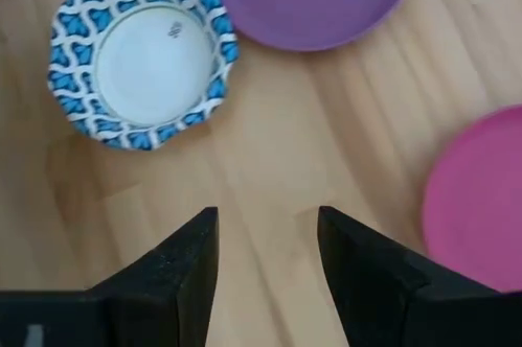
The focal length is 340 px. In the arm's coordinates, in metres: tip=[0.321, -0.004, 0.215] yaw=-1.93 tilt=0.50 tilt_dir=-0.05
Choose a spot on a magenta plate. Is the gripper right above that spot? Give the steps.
Magenta plate: pixel (501, 189)
Spot straight below the gripper: (289, 205)
Gap right in the image ≈ 0.190 m
Gap up in the image ≈ 0.015 m
Image right, in the arm's axes = (cos(yaw), sin(yaw)) = (cos(-1.93), sin(-1.93)) = (-0.352, -0.936)
Image up, in the arm's axes = (-sin(yaw), cos(yaw)) = (0.936, -0.352)
Move = gap right * image right + gap up * image up = 0.190 * (-0.352, -0.936) + 0.015 * (0.936, -0.352) = (-0.053, -0.183) m
Goal = tip + move = (0.321, -0.004) + (-0.053, -0.183) = (0.268, -0.187) m
Distance to move = sqrt((-0.053)^2 + (-0.183)^2) = 0.191 m
Lined up (within 0.02 m)? 0.191 >= 0.02, so no
